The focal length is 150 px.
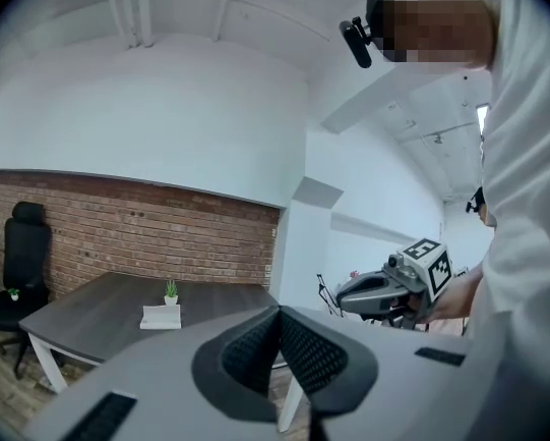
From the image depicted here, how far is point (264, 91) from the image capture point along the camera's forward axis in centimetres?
119.4

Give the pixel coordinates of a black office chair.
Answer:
(21, 263)

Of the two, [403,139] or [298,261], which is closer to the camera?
[298,261]

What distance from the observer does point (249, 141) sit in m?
1.118

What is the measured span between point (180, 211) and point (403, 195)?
2.896 metres

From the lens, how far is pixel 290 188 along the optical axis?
1.184 meters

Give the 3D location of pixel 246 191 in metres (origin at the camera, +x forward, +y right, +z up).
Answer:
(1.093, -0.205, 0.207)

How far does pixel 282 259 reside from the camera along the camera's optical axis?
3.792ft

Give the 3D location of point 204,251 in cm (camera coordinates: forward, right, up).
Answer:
(108.5, -53.1, -22.7)

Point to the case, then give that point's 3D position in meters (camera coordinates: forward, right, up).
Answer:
[162, 317], at (0.500, -0.488, -0.409)

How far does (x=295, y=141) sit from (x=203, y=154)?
733mm

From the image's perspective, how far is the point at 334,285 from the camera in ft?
5.038

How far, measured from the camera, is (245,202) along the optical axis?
1.228 m

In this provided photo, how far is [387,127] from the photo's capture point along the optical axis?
190.4 centimetres

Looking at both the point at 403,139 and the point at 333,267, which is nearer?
the point at 333,267

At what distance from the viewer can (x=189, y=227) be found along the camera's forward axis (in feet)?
3.450

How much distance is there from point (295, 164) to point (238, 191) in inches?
19.19

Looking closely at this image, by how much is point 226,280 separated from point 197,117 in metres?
1.273
